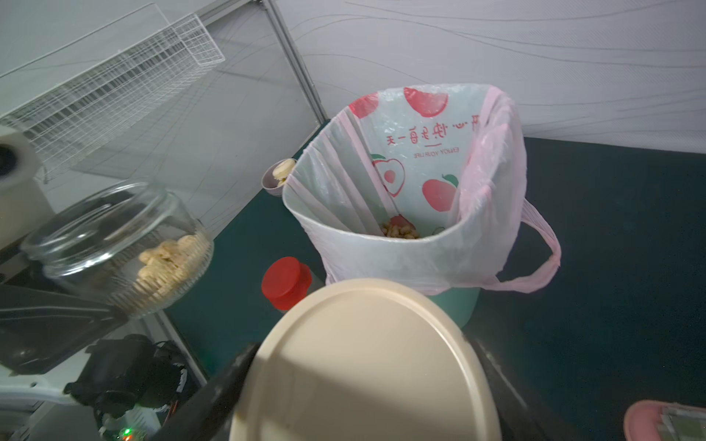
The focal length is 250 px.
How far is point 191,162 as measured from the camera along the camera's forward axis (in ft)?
2.260

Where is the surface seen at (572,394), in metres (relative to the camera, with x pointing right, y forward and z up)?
(0.250, 0.294, -0.200)

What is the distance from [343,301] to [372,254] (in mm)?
103

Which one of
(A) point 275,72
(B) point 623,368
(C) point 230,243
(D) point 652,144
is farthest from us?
(A) point 275,72

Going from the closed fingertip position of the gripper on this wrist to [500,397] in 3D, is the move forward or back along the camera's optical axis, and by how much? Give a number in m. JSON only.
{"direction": "back", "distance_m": 0.018}

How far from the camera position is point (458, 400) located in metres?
0.080

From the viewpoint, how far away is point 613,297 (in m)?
0.339

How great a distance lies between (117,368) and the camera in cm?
36.0

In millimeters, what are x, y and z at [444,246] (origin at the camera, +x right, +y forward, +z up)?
(60, 180, -22)

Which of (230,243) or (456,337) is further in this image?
(230,243)

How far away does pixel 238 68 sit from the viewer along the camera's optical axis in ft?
2.363

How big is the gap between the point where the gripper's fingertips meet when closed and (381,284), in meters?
0.026

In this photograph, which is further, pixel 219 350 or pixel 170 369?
pixel 219 350

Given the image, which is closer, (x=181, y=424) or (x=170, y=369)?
(x=181, y=424)

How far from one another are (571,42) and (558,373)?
498 mm

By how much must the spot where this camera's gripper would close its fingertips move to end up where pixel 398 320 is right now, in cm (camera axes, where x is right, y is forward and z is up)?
(1.3, -0.2, 1.3)

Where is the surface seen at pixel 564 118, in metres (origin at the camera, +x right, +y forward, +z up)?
(0.418, 0.510, 0.184)

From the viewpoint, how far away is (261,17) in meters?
0.731

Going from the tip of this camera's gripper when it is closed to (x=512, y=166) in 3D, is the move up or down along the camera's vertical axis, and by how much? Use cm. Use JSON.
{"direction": "up", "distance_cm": 8.9}

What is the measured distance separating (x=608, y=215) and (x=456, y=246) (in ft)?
1.320

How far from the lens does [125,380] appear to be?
0.362 meters

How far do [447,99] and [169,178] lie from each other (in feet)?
2.346

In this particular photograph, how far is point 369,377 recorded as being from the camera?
8.7 cm

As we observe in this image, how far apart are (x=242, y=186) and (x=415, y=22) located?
0.650 m

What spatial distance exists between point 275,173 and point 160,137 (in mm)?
286

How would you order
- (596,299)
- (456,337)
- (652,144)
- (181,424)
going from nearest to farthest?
(181,424), (456,337), (596,299), (652,144)

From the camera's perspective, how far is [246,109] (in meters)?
0.765
